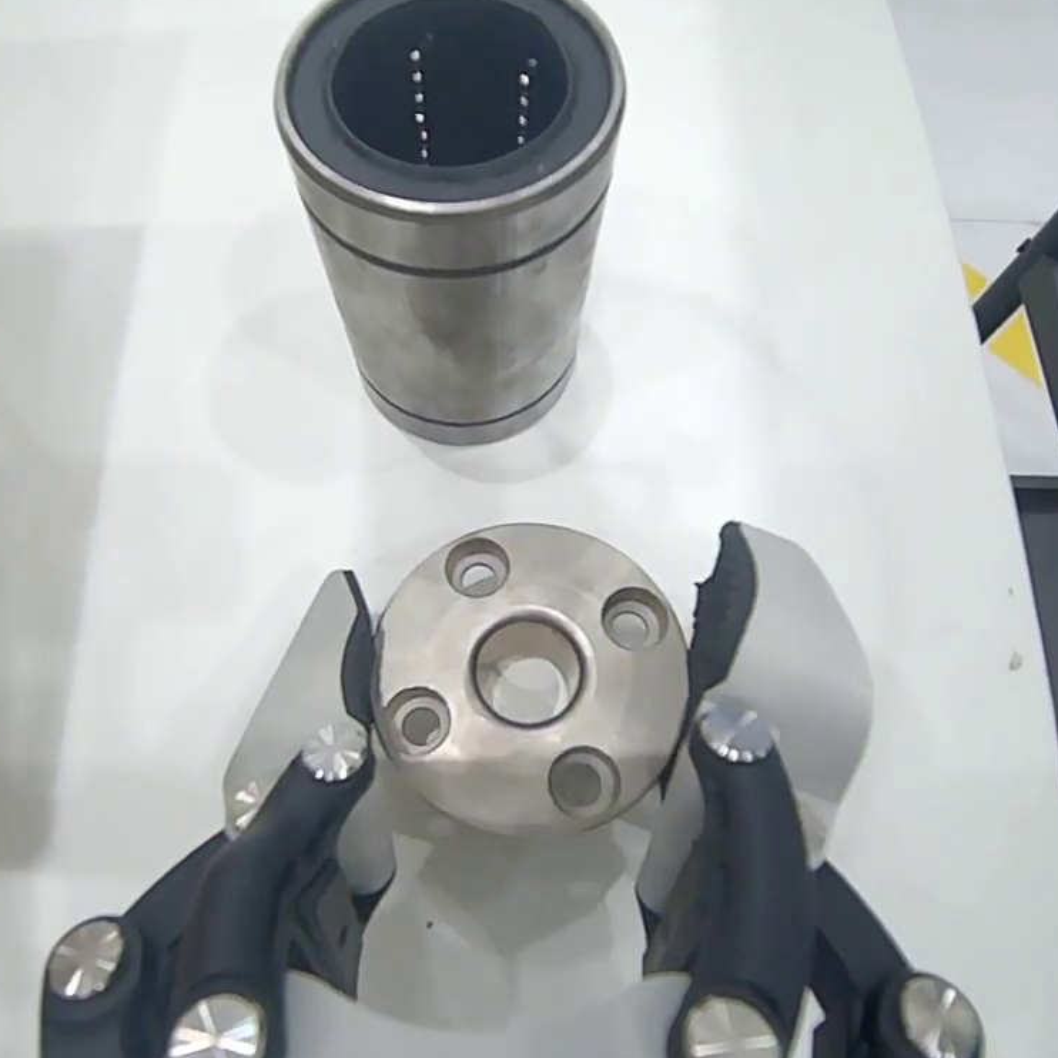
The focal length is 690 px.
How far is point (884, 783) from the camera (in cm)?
13.8
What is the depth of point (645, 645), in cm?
11.2
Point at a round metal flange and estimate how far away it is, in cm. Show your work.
Position in the image: (532, 660)
Opposite edges: (531, 525), (531, 833)
Span in the image = 833 - 525 = 308 px
True span ≈ 5.1 cm
Distance = focal length × true span / span in the image = 690 × 5.1 / 308 = 11.4 cm
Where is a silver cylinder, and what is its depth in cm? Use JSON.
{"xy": [449, 106], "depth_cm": 11.4}
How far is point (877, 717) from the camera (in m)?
0.141
